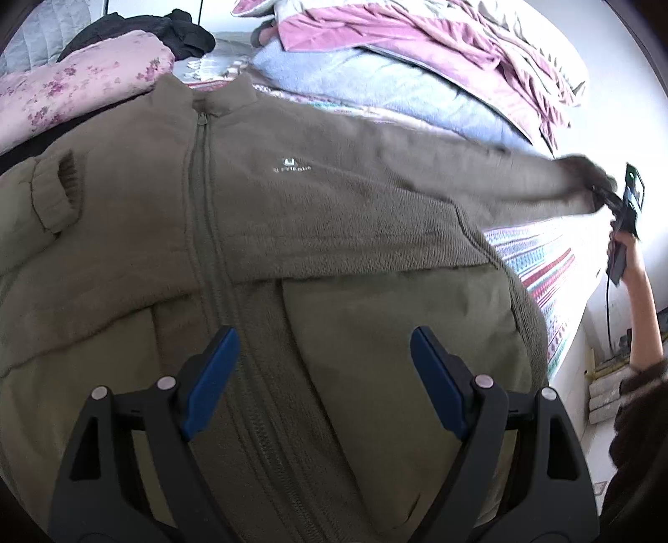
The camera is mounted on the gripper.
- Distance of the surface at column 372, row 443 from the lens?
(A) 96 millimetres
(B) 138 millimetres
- (B)
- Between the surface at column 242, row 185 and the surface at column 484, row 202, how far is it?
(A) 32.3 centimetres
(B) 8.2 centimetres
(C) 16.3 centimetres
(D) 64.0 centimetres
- (A)
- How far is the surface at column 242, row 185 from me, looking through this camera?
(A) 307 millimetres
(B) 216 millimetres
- (B)
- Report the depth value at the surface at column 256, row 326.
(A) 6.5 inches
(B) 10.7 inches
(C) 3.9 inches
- (A)
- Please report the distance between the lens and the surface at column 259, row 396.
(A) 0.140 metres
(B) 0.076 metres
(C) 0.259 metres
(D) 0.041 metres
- (A)
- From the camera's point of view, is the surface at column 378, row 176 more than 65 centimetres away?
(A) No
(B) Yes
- (A)
